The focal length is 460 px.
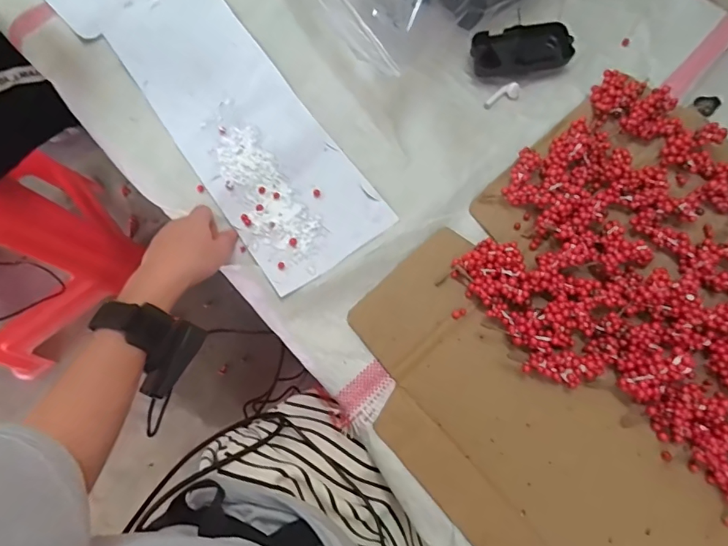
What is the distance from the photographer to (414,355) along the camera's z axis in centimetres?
44.3

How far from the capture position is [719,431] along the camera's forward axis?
1.299ft

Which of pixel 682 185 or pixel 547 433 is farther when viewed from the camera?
pixel 682 185

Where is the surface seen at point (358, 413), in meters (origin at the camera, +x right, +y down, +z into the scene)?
(-0.005, 0.133, 0.436)

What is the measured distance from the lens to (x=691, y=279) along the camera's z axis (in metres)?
0.421

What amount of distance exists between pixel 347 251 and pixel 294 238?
2.33 inches

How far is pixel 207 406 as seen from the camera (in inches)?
40.42

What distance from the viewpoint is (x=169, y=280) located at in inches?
15.47

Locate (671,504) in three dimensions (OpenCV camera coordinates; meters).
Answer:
(0.265, 0.199, 0.395)

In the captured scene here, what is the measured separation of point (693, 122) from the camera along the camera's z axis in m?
0.500

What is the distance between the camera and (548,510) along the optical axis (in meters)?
0.399

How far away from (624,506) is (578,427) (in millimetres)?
72

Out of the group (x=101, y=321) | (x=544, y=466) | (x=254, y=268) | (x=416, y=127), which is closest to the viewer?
(x=101, y=321)

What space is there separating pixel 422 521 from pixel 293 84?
47.3cm

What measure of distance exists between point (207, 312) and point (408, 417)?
30.66 inches

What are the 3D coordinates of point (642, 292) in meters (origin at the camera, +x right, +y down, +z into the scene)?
(0.256, 0.018, 0.423)

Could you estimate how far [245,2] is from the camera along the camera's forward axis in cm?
56.5

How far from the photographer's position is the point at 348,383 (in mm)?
441

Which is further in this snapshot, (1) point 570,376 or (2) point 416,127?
(2) point 416,127

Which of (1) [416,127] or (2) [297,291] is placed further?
(1) [416,127]

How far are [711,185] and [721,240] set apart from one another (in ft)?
0.184

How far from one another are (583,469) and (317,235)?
0.332m

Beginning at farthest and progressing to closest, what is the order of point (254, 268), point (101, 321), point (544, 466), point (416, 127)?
point (416, 127), point (254, 268), point (544, 466), point (101, 321)
